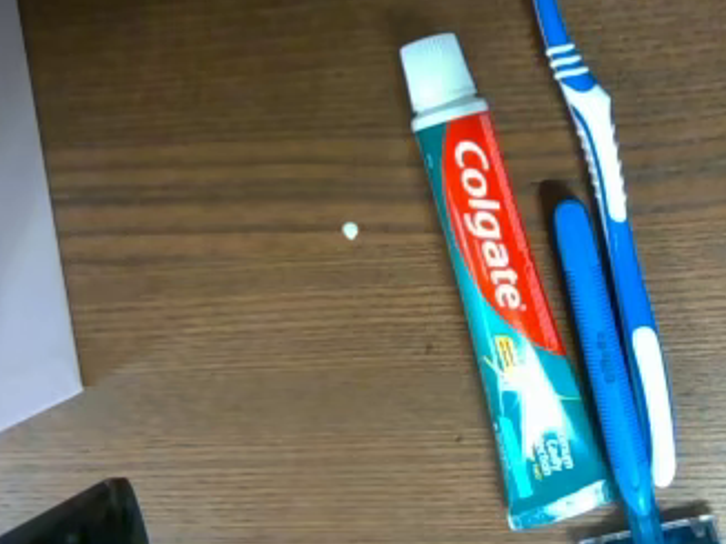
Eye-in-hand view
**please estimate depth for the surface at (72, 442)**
0.259 meters.

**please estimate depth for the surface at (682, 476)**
0.208 meters.

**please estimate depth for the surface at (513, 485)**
0.210 meters.

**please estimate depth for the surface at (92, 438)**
0.257 meters.

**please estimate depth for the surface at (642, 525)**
0.203 meters.

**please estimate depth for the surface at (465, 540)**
0.228 meters.

